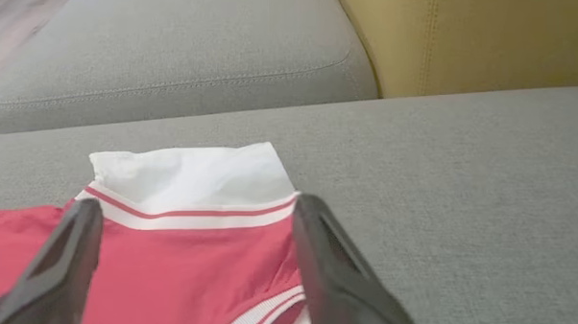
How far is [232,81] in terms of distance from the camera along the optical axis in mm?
606

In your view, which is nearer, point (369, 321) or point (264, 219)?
point (369, 321)

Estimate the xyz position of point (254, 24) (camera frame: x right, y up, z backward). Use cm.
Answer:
(-5.0, 19.5, -67.9)

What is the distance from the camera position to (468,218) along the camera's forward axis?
1.004 ft

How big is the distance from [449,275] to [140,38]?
0.55m

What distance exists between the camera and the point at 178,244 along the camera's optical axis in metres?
0.28

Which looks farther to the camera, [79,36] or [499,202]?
[79,36]

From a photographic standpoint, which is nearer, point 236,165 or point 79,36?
point 236,165

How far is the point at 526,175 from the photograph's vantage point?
0.34m

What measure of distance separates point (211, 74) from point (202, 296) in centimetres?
40.7

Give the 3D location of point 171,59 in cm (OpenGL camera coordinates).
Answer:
(-15.8, 13.9, -62.4)

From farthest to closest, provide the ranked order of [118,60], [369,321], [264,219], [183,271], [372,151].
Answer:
1. [118,60]
2. [372,151]
3. [264,219]
4. [183,271]
5. [369,321]

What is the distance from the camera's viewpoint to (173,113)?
23.84 inches

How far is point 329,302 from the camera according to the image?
86mm

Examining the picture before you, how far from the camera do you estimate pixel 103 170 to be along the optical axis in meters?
0.31

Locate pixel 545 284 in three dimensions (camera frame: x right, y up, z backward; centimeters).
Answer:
(12.8, -6.2, -26.6)

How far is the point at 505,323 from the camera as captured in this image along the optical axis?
245 millimetres

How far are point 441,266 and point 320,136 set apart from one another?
0.509 ft

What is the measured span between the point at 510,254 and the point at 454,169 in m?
0.08

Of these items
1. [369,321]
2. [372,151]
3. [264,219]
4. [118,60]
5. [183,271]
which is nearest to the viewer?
[369,321]

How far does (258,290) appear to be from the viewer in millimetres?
253

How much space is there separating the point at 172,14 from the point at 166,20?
0.02m

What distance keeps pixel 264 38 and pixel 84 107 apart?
0.26 metres
